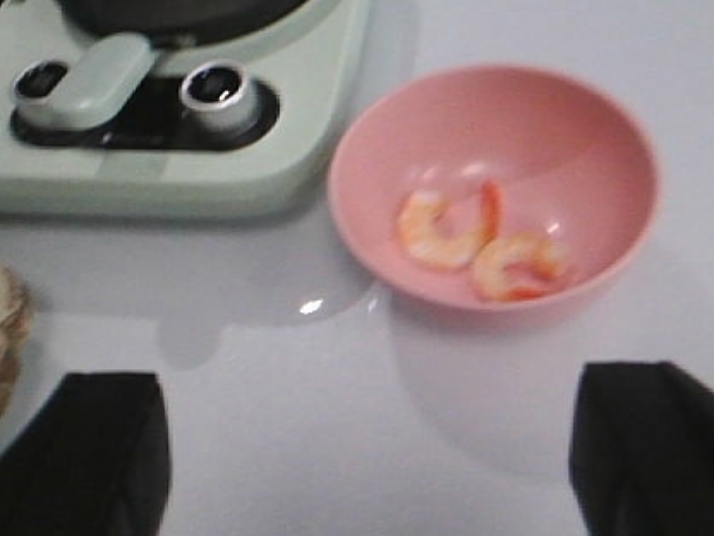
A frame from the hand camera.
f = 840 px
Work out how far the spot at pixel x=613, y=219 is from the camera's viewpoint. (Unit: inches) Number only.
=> 13.9
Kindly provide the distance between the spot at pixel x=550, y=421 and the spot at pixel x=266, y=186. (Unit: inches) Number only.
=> 6.0
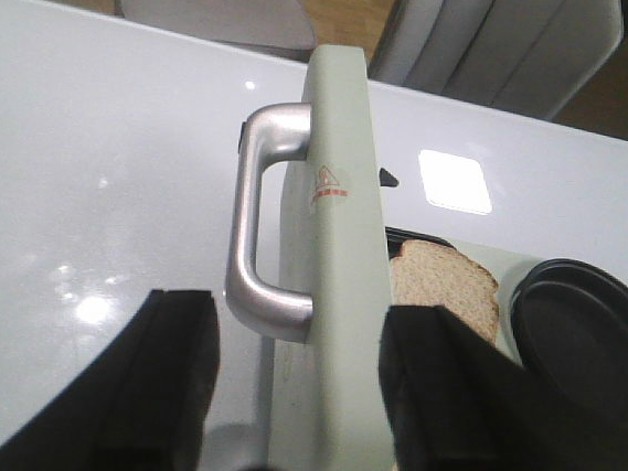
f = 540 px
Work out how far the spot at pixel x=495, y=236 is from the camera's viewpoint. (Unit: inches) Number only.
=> 25.3
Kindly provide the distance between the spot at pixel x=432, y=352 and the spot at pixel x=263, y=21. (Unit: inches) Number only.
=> 50.6
